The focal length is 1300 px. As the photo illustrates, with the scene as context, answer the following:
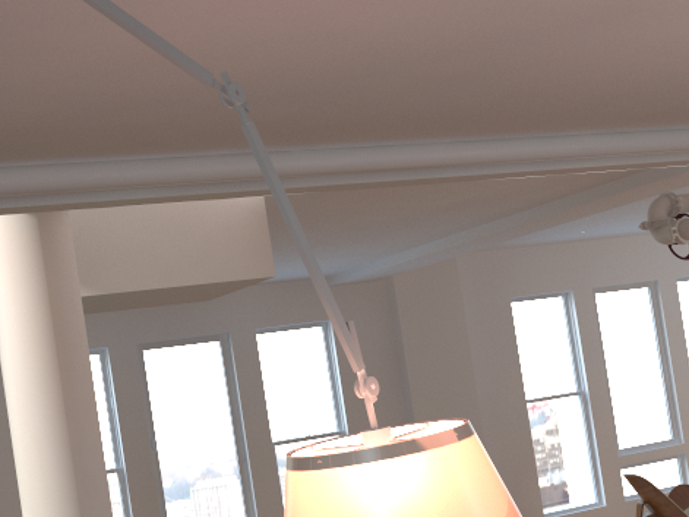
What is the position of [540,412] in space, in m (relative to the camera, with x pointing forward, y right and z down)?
(12.43, 1.89, 1.48)

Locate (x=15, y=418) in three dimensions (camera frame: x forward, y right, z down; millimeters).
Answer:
(4722, -1210, 586)

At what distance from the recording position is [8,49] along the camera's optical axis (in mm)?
2225

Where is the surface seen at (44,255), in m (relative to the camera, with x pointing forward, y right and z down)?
(4.76, -1.10, -0.01)

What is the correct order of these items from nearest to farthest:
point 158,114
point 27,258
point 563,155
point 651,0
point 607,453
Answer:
1. point 651,0
2. point 158,114
3. point 563,155
4. point 27,258
5. point 607,453

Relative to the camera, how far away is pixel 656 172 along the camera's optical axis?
25.0 ft

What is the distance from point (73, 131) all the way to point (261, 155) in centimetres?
153

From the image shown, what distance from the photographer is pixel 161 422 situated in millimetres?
10713

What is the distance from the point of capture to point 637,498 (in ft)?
41.8

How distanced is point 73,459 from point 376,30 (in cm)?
271

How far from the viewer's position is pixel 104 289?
18.7ft

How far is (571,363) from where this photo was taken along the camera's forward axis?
1273 cm

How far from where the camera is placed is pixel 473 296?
12201 mm

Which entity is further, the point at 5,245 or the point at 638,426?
the point at 638,426

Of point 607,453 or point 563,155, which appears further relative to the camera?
point 607,453

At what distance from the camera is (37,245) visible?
4751 mm

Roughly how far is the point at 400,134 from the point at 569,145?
0.64m

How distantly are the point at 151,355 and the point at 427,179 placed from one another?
7226mm

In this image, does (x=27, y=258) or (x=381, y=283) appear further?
(x=381, y=283)

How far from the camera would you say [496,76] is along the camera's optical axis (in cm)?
301

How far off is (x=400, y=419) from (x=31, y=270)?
7249 mm

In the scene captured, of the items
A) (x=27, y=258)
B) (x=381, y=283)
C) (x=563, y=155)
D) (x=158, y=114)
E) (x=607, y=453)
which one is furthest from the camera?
(x=607, y=453)

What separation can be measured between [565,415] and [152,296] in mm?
7244
